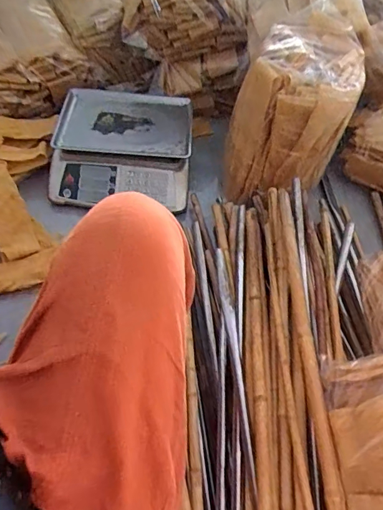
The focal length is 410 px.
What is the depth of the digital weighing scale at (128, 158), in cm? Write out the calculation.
Edges: (50, 146), (192, 146)
Real span ≈ 37.0 cm
Span in pixels = 192 − 50 = 142 px
Depth = focal length × real span / span in pixels = 410 × 37.0 / 142 = 106.8 cm
